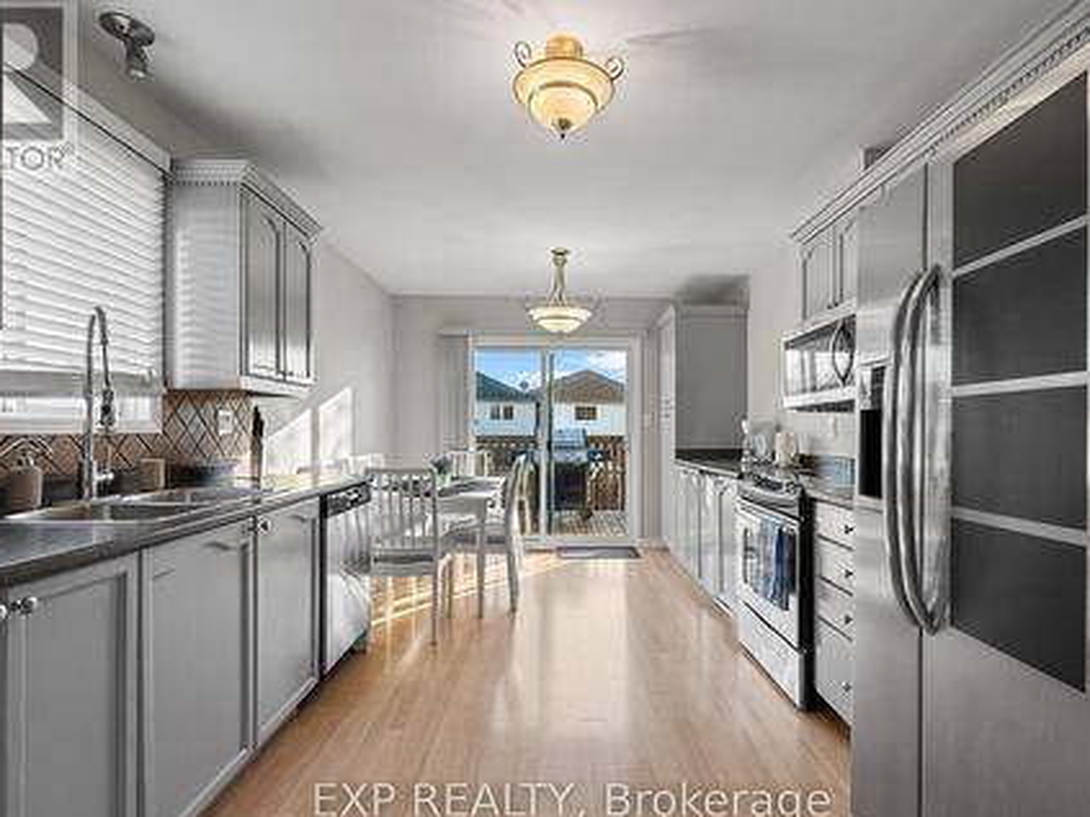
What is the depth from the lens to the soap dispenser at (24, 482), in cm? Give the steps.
Opposite edges: (25, 444), (25, 511)
True span across the line of sight ≈ 19.7 cm
Span in the image = 511 − 444 = 67 px
Focal length ≈ 670 px
Depth = focal length × true span ÷ span in the image = 670 × 19.7 ÷ 67 = 197.0 cm
